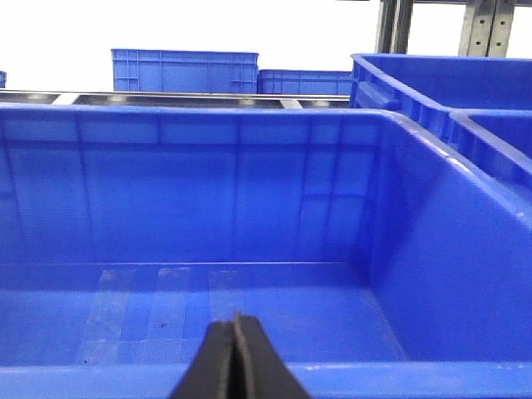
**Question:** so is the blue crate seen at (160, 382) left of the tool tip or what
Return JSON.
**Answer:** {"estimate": true}

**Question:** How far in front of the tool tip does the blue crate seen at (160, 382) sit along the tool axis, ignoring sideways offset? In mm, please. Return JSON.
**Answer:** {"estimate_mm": 18}

